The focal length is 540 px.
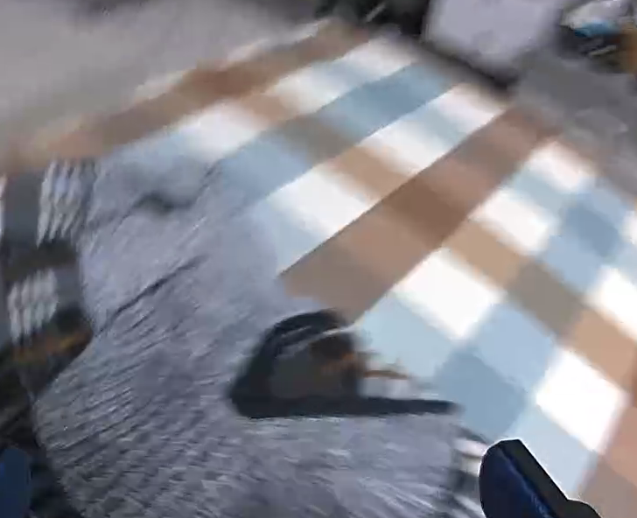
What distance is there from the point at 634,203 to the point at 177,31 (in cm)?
137.9

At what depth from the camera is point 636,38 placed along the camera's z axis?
994 mm

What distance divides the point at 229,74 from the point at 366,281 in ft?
0.92

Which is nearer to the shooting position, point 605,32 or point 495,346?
point 495,346

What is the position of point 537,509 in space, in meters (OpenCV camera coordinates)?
(0.040, 0.044, 0.084)

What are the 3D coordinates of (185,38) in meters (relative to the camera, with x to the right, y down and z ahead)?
(-0.375, -0.649, 1.454)

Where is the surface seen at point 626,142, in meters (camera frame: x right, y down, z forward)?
(0.689, -0.261, 1.042)

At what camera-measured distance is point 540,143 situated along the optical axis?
53.6 centimetres

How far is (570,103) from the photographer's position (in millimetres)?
1095

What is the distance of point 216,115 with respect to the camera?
468 mm

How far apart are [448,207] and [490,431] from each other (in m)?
0.20

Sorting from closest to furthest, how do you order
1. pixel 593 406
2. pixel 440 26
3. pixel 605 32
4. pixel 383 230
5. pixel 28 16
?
pixel 593 406
pixel 383 230
pixel 28 16
pixel 605 32
pixel 440 26

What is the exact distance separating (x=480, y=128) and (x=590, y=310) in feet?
0.76

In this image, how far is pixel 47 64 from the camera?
42.6 cm

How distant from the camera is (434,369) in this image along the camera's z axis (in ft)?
1.06

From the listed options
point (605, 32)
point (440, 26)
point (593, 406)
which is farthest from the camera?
point (440, 26)

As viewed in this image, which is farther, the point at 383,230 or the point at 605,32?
the point at 605,32

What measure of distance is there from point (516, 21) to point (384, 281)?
1.25 m

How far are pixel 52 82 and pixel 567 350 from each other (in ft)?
1.51

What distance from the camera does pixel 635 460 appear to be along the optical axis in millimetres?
300

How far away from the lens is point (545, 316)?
37.2 centimetres

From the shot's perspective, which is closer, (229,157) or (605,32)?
(229,157)

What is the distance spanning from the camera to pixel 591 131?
1.09 m
